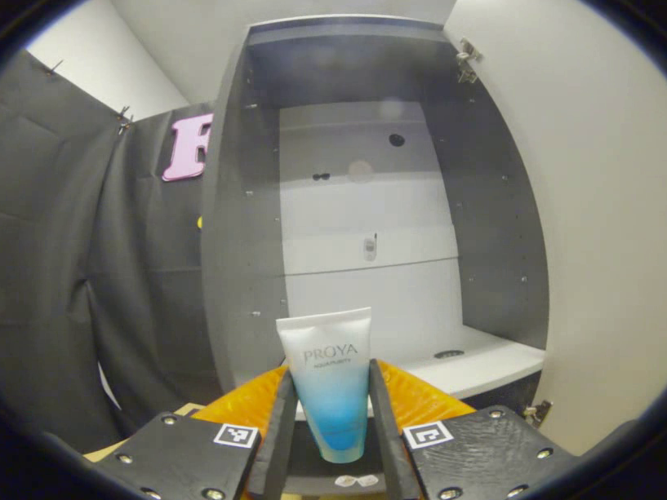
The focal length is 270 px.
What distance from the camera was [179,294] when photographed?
0.624 metres

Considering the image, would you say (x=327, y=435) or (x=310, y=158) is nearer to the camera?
(x=327, y=435)

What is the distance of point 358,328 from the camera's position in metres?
0.128

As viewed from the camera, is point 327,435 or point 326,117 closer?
point 327,435

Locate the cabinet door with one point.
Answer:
(593, 226)

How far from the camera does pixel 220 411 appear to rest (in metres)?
0.083

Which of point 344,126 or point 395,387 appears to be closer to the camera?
point 395,387

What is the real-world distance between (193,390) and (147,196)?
676 millimetres

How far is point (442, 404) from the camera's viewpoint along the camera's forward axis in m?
0.083

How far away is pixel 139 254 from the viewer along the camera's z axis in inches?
24.10

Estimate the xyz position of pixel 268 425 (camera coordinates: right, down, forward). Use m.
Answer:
(-0.025, 0.079, 0.079)

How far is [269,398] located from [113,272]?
31.75 inches

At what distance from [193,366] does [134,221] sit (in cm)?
51.7

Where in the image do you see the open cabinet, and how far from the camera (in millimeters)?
(373, 209), 409 millimeters

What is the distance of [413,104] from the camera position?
0.430 meters

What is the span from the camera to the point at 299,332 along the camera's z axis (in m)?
0.119

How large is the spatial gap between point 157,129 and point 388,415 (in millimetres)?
985

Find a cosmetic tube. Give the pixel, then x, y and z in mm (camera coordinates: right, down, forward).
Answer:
(328, 384), at (-2, 77, 116)

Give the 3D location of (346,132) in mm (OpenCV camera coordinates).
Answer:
(24, -237, 421)

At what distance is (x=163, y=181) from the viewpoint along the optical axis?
2.064ft
